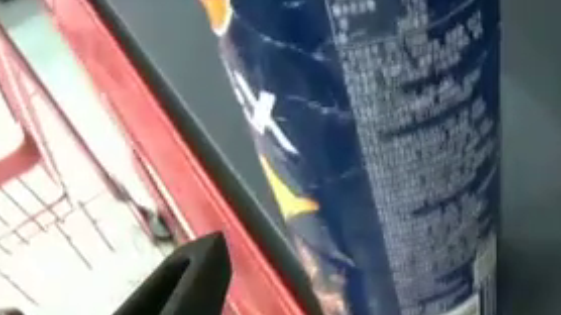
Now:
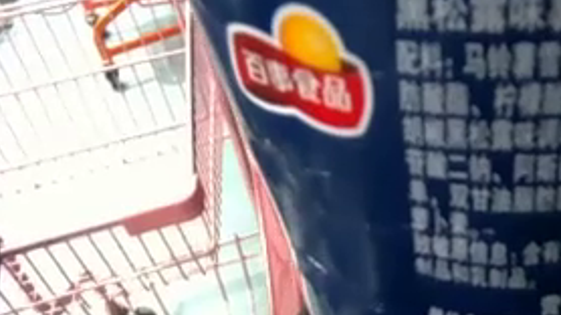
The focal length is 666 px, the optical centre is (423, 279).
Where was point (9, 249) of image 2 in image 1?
out of view
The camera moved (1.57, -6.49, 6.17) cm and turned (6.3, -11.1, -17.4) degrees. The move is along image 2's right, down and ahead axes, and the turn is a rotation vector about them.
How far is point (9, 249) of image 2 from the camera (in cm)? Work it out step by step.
Same point in image 1: out of view, so can't triangulate
Estimated depth ≈ 61.0 cm
